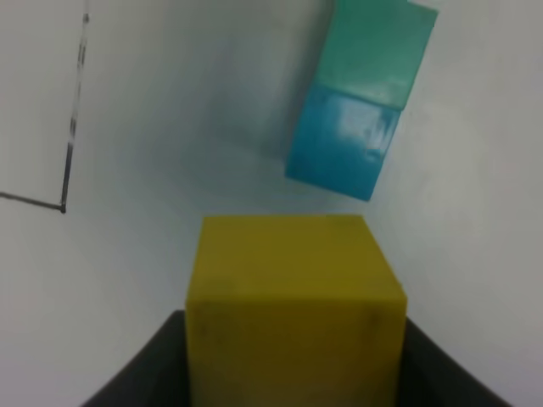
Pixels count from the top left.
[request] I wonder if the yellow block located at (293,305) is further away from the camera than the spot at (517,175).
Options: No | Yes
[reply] No
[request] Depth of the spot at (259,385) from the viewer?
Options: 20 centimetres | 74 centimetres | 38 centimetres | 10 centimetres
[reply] 10 centimetres
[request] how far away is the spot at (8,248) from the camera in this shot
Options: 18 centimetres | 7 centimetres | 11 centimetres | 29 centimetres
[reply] 29 centimetres
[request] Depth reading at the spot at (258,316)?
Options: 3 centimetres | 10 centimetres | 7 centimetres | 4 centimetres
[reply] 10 centimetres
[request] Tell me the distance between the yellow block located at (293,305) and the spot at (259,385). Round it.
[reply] 2 centimetres
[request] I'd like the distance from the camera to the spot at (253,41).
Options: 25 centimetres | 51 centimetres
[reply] 25 centimetres
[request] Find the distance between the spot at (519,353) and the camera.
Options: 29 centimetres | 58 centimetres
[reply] 29 centimetres
